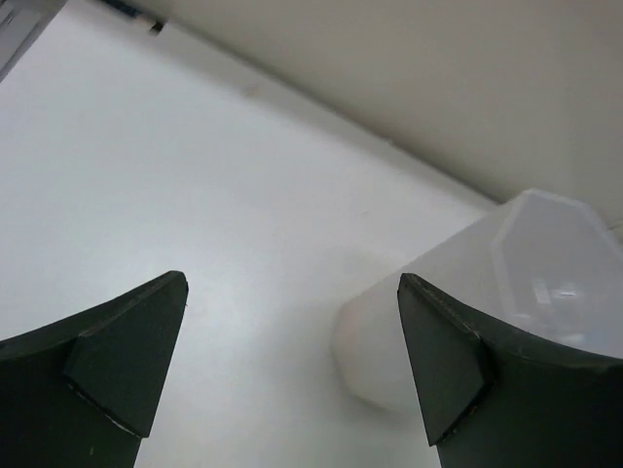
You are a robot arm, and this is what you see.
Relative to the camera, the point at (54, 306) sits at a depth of 38.5 cm.
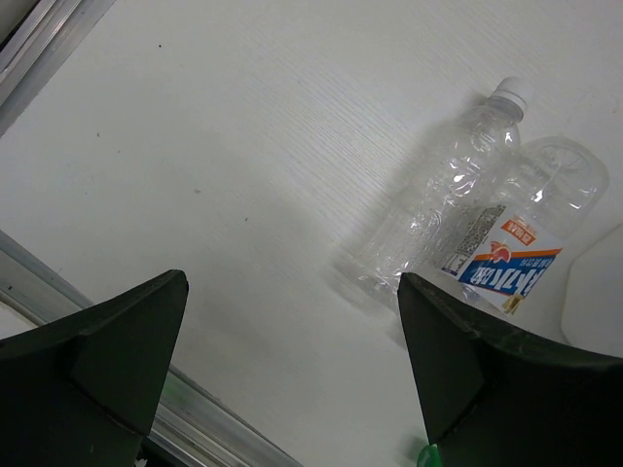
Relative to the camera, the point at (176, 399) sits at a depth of 34.7 cm.
